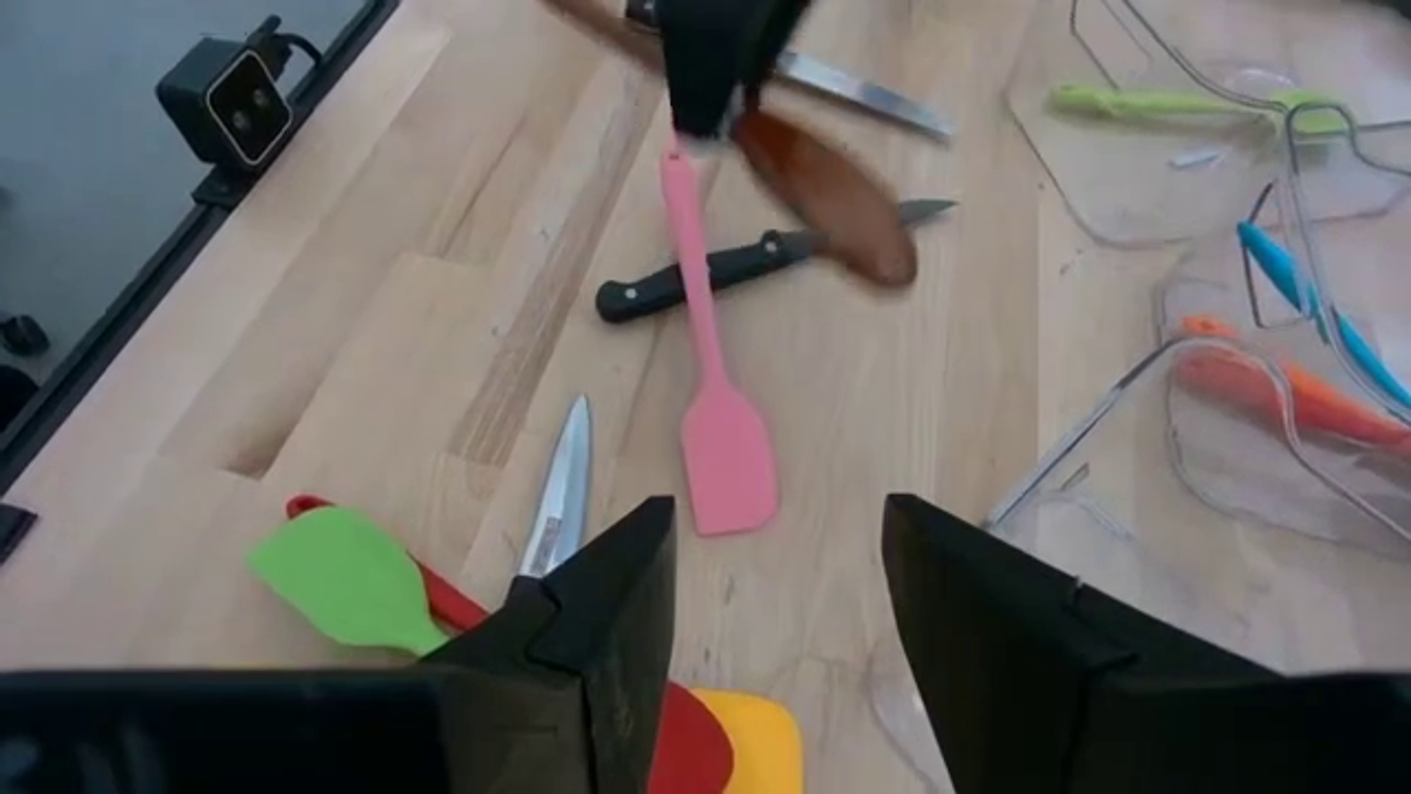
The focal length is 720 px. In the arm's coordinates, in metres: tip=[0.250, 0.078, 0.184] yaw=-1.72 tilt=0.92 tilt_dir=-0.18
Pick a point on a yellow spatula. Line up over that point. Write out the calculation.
Yellow spatula: pixel (739, 757)
Going straight down, the gripper lands at: (716, 706)
Error right in the picture ≈ 0.010 m
Error up in the picture ≈ -0.015 m
Picture right, in the arm's axes = (cos(yaw), sin(yaw)) = (cos(-1.72), sin(-1.72)) = (-0.149, -0.989)
Picture up, in the arm's axes = (-sin(yaw), cos(yaw)) = (0.989, -0.149)
Move = error right × picture right + error up × picture up = 0.010 × (-0.149, -0.989) + (-0.015) × (0.989, -0.149) = (-0.016, -0.008) m
Goal = tip + move = (0.250, 0.078) + (-0.016, -0.008) = (0.234, 0.070) m
Length of the move = √((-0.016)² + (-0.008)²) = 0.018 m
Lined up before moving (within 0.02 m)? 0.018 < 0.02, so yes
